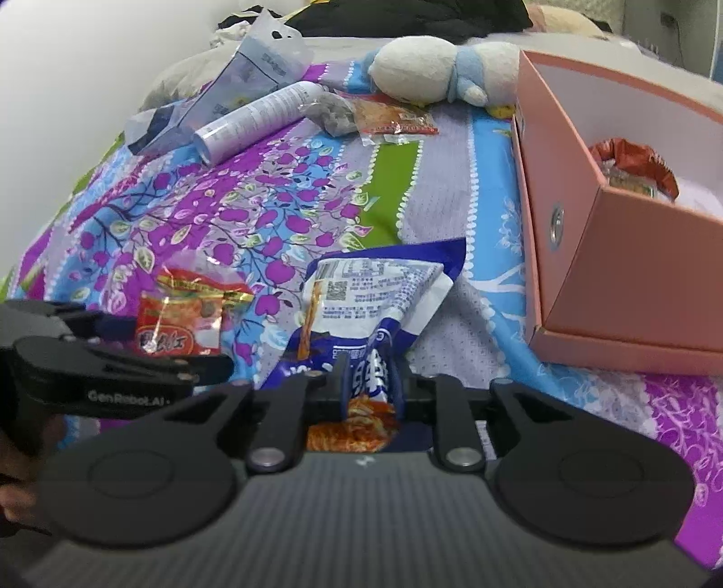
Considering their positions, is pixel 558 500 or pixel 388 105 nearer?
pixel 558 500

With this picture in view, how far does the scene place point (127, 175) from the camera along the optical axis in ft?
1.42

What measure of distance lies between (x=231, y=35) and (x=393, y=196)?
1761mm

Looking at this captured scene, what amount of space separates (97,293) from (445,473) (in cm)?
35.8

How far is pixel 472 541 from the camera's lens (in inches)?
1.38

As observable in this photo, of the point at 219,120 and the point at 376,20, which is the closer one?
the point at 219,120

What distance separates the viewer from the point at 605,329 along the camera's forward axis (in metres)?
0.14

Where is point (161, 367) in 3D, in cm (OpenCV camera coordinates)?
(-9.8, 4.2, 13.6)

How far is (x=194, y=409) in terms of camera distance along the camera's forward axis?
0.07 metres

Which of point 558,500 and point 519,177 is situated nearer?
point 558,500

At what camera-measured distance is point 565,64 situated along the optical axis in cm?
27.1

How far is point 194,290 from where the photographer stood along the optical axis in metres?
0.23

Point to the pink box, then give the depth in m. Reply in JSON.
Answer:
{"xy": [633, 281], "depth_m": 0.116}

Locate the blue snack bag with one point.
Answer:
(361, 298)

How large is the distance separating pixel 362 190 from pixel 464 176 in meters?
0.10

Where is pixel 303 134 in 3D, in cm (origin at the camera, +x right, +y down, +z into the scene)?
(-8.5, -19.9, 42.2)

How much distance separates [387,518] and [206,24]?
211.1 cm

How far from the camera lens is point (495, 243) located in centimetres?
25.0

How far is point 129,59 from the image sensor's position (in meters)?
0.91
